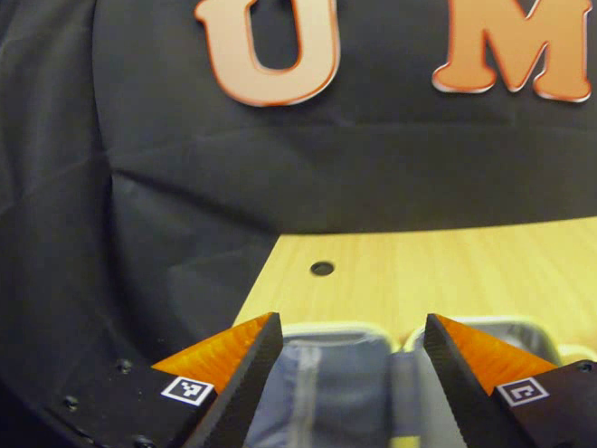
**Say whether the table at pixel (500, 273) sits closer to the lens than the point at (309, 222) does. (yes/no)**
Yes.

